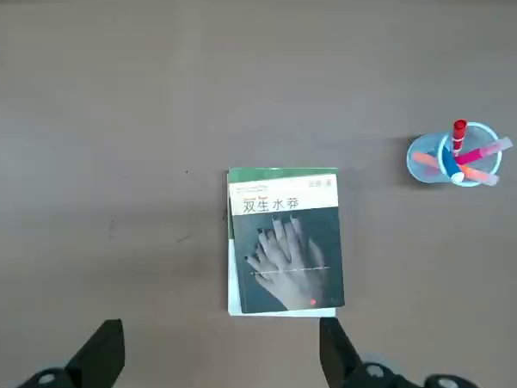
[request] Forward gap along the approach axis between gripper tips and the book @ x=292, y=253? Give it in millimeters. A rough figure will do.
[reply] The book @ x=292, y=253: 362 mm.
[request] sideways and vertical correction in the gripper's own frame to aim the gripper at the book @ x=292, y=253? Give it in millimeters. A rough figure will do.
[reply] It's 84 mm to the right and 67 mm down.
